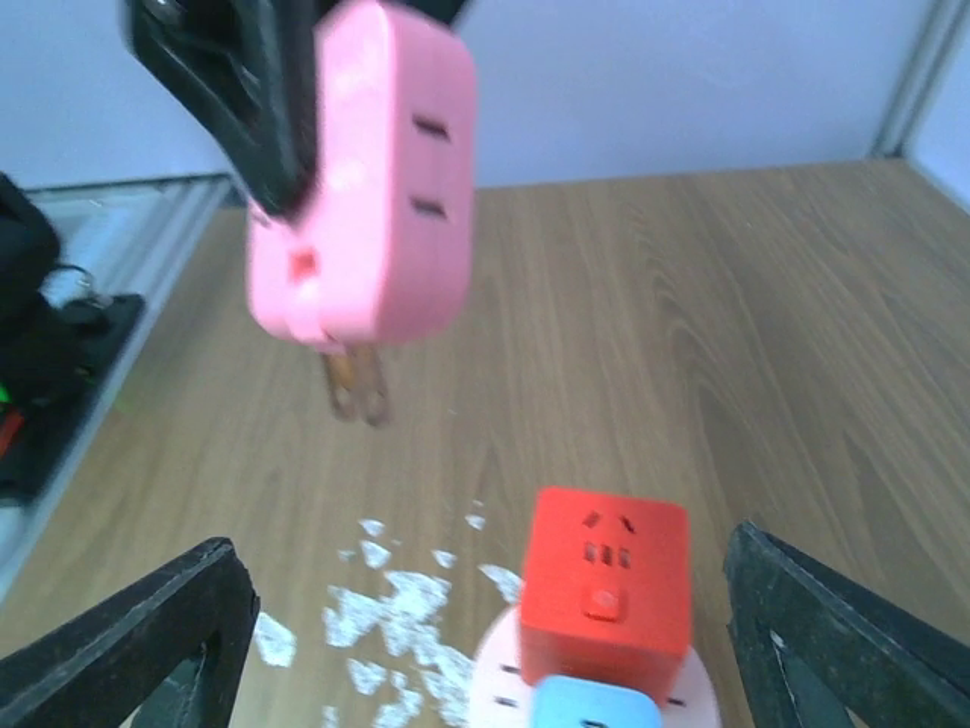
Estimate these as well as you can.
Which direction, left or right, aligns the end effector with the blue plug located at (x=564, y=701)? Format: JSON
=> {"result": "right"}
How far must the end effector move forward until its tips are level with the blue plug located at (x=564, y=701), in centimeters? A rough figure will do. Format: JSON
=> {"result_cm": 6}
